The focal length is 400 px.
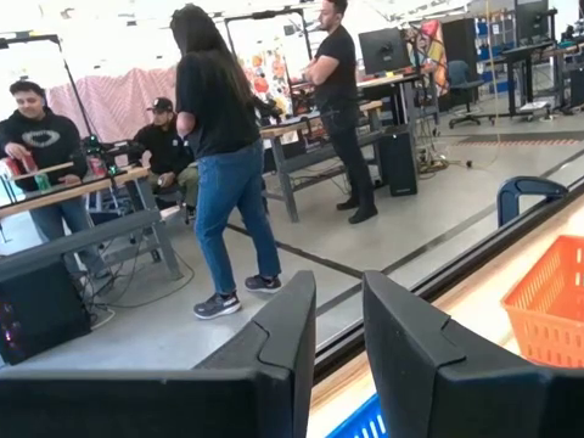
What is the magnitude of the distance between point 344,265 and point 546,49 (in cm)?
393.5

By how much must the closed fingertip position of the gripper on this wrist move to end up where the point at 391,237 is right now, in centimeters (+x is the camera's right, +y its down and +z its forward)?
(66.3, 10.9, 256.0)

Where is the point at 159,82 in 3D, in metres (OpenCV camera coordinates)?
(-1.277, -1.325, 3.860)

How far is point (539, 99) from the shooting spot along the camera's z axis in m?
4.977

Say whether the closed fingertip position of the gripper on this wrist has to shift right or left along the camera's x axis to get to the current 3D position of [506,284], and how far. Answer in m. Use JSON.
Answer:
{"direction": "right", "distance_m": 0.232}

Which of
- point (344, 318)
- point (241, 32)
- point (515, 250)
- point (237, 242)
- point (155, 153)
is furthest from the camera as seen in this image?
point (241, 32)

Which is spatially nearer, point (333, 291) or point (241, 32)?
point (333, 291)

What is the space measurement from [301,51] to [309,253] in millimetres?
2604

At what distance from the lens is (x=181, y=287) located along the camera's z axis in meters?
2.721

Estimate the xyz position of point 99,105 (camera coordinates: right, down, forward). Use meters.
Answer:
(-1.735, -1.023, 3.598)

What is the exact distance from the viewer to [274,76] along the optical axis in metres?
4.098

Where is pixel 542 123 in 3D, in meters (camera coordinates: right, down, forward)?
(2.933, -1.120, 4.495)

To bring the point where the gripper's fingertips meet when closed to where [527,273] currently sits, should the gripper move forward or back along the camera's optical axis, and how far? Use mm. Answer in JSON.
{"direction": "forward", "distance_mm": 242}

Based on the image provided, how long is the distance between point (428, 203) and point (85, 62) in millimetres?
3185

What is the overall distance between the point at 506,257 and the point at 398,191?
10.058 feet

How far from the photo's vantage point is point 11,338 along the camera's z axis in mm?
2243

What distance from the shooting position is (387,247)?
2561 mm

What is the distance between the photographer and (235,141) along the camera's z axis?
1.726 m

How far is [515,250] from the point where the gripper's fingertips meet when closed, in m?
0.488

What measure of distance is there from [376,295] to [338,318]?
192.9 cm

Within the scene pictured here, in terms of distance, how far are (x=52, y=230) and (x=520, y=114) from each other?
5251 mm

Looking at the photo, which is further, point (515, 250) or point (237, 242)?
point (237, 242)

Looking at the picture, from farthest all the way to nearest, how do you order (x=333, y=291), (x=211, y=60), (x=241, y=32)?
1. (x=241, y=32)
2. (x=333, y=291)
3. (x=211, y=60)

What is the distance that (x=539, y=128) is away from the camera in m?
4.297

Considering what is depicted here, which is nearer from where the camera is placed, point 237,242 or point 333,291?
point 333,291

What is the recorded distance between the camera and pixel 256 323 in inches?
2.91

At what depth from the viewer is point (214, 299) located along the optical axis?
225.9 centimetres
